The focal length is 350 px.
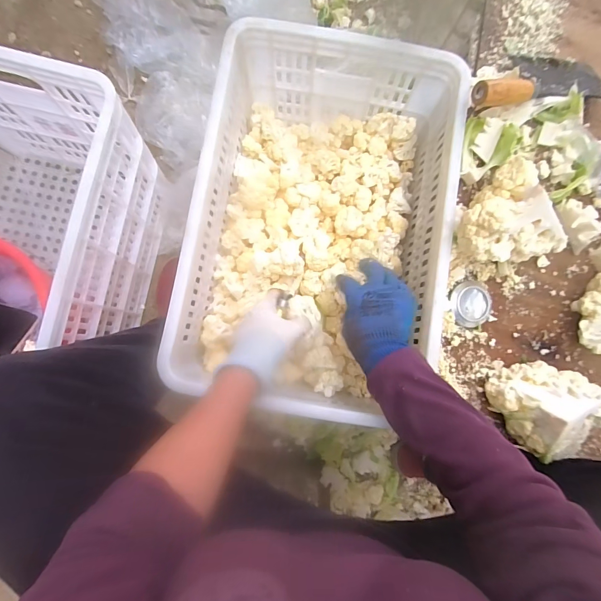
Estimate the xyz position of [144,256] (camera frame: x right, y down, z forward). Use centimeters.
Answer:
(-31.0, -8.8, 70.5)

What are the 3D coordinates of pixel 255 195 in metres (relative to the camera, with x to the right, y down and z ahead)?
(-0.071, -0.167, 0.558)

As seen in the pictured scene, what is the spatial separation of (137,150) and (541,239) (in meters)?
0.61

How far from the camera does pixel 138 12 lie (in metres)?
0.76

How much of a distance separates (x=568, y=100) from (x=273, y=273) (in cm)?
49.6

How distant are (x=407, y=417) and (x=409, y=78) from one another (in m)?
0.51

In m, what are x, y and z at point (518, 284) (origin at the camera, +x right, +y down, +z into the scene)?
(0.313, -0.022, 0.501)

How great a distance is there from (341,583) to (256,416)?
490 millimetres

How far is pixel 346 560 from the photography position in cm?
26.1

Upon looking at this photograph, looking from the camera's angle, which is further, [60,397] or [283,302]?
[283,302]

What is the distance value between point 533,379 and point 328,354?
27.8cm

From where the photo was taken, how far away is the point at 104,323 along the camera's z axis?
58.3 centimetres

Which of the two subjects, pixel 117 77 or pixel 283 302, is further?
pixel 117 77

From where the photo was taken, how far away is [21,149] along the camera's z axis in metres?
0.72

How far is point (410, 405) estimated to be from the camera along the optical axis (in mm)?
375

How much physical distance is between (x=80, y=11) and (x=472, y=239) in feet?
3.21

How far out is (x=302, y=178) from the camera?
63.6 centimetres

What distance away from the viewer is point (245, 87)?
1.929 ft

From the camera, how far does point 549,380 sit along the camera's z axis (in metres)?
0.45

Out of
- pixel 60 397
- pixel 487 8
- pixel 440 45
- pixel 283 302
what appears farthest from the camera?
pixel 440 45

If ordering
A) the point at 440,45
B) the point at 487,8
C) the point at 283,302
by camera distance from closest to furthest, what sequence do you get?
the point at 283,302 < the point at 487,8 < the point at 440,45

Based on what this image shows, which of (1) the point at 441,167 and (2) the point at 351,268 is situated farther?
(2) the point at 351,268

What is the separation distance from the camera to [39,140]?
68.6cm
